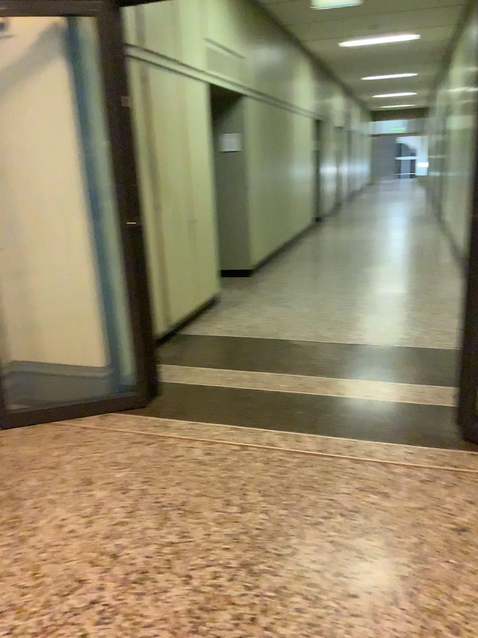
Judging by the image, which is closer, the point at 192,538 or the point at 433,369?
the point at 192,538

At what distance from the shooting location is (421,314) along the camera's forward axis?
4695mm

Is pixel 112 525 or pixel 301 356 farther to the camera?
pixel 301 356

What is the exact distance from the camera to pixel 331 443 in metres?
2.77

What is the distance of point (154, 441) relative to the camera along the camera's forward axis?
2902 mm

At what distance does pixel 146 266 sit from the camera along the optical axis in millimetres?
4395

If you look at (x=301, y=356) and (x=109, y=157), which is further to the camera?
(x=301, y=356)

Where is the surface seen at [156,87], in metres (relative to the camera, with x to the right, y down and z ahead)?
(-0.66, -1.82, 4.29)

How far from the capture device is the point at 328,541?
6.82 ft

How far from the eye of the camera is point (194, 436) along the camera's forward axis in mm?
2934

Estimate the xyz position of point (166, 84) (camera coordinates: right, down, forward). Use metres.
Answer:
(-0.59, -1.89, 4.42)

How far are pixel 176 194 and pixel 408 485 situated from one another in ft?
10.7

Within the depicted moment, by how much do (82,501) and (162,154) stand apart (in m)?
2.97

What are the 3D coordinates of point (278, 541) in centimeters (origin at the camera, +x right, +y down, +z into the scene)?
(16, 90, 209)

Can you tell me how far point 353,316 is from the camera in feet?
15.9

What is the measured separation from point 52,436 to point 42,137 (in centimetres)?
171

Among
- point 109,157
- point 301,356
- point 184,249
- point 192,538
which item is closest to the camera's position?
point 192,538

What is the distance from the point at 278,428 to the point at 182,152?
2.87 meters

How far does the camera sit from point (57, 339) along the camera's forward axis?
11.2 ft

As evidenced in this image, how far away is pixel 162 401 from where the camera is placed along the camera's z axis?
3389 mm

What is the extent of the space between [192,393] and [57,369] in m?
0.90

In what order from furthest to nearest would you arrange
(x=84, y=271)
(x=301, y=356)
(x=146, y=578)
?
1. (x=301, y=356)
2. (x=84, y=271)
3. (x=146, y=578)

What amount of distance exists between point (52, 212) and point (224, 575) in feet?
7.42
